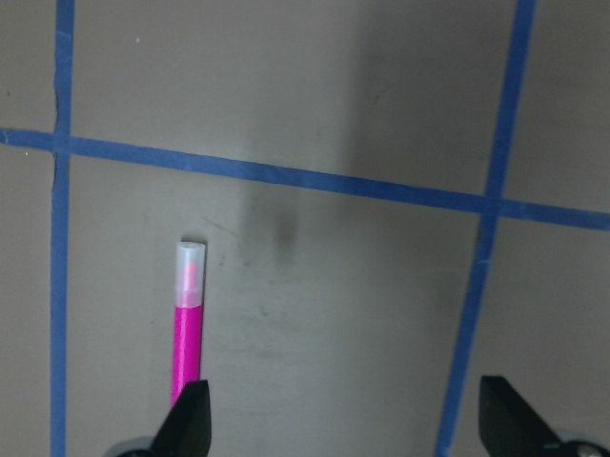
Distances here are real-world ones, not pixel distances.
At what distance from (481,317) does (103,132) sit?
0.239 metres

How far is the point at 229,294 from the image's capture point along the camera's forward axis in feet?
0.854

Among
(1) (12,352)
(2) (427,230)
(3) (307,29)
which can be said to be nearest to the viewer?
(3) (307,29)

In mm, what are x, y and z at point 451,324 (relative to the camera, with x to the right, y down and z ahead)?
(85, 55, 260)

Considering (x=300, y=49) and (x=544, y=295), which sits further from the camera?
(x=544, y=295)

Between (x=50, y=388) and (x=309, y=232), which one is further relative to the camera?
(x=50, y=388)

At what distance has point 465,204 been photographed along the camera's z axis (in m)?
0.246

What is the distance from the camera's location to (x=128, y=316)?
0.265m

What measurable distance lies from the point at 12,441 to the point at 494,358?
0.308 metres

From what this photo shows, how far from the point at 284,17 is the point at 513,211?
0.532 ft

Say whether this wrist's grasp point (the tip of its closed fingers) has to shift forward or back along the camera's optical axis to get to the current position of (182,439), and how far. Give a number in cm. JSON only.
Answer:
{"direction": "back", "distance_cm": 4.5}

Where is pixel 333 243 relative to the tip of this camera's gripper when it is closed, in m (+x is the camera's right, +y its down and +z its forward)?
(0.002, -0.050, 0.092)

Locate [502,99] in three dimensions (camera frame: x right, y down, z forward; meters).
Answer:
(0.104, -0.070, 0.234)

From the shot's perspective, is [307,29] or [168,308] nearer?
[307,29]

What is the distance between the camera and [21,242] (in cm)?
25.6

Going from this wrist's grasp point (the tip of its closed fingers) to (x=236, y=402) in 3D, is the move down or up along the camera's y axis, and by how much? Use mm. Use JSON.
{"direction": "down", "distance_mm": 49}

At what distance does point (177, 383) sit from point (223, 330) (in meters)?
0.043

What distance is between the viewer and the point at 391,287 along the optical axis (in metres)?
0.257

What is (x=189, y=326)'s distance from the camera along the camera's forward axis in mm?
258

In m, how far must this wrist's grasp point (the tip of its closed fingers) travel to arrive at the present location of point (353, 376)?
0.114

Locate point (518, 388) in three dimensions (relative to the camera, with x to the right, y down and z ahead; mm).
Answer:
(128, 96, 268)

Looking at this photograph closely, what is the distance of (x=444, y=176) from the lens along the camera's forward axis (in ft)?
0.798

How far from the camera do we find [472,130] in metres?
0.238

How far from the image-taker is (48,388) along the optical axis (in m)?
0.275

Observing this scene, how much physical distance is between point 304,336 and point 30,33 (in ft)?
0.733

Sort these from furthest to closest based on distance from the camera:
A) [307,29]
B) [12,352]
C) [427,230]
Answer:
[12,352], [427,230], [307,29]

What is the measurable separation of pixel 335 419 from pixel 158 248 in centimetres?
15.0
